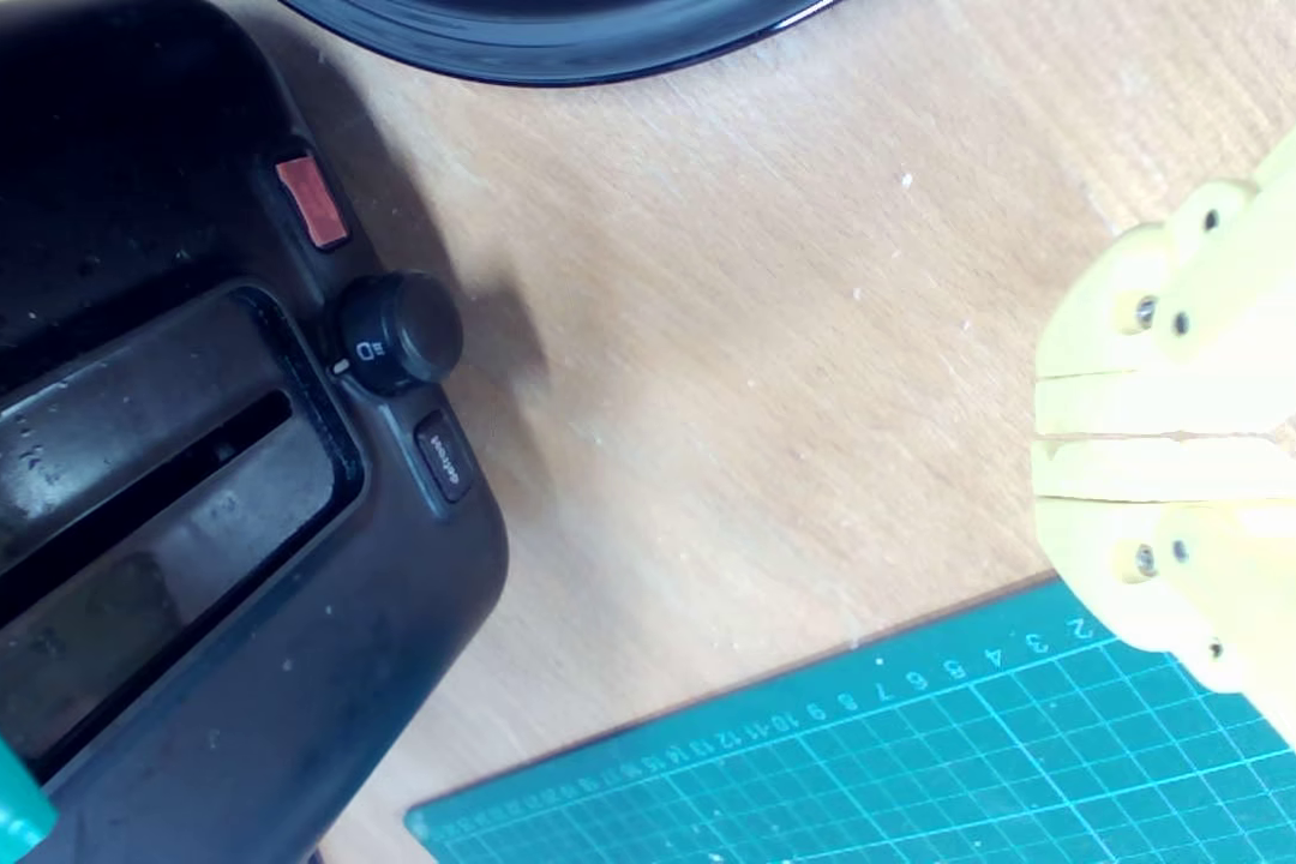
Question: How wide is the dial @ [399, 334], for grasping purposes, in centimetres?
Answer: 3.7 cm.

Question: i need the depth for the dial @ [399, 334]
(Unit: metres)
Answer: 0.251 m.

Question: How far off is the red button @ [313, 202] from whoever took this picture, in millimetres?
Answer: 261 mm.

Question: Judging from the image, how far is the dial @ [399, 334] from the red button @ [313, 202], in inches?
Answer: 1.9 in.

